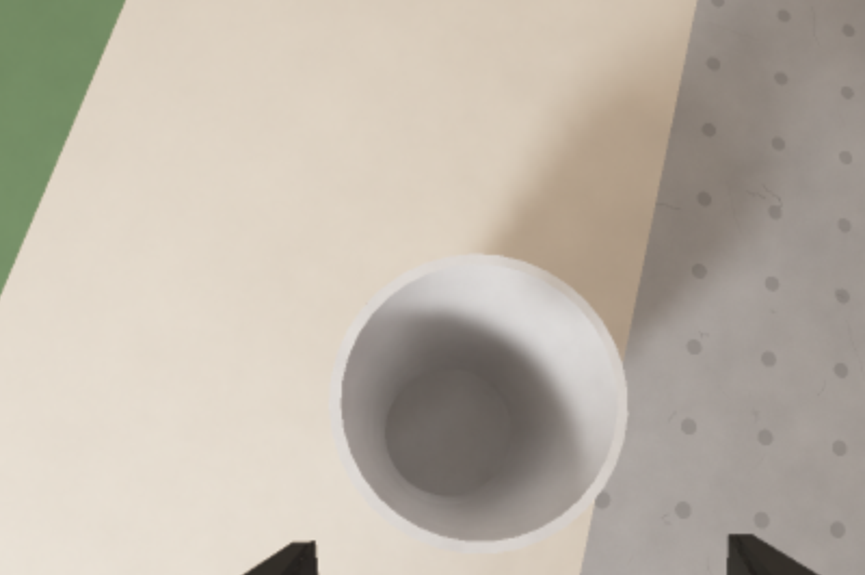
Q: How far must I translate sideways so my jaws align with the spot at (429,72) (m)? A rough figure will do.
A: left: 0.04
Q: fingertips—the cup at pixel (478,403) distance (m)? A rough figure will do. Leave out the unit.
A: 0.17
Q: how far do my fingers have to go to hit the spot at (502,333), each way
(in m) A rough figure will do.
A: left: 0.01, up: 0.01, forward: 0.13
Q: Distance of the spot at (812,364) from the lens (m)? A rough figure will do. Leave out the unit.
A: 0.35
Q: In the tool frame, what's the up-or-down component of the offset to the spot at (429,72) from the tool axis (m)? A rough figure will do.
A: up: 0.11
